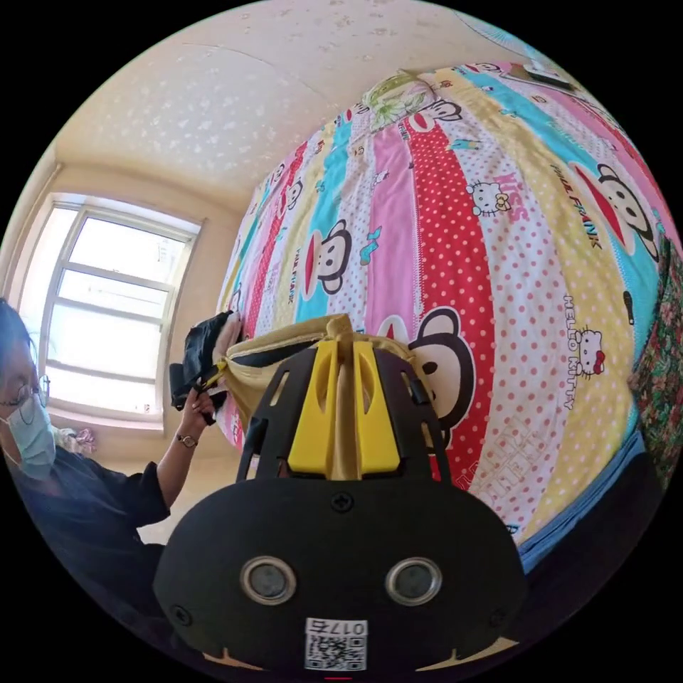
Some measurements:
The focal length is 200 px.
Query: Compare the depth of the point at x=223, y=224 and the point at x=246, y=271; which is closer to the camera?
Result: the point at x=246, y=271
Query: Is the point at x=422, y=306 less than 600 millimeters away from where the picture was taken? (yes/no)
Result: yes
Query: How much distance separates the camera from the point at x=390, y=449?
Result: 63 millimeters
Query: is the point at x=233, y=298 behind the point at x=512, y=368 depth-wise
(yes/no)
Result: yes
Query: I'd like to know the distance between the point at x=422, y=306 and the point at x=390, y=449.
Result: 255 millimeters
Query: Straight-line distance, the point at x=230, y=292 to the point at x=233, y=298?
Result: 78 millimeters
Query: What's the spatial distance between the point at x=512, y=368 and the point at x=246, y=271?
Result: 977 millimeters
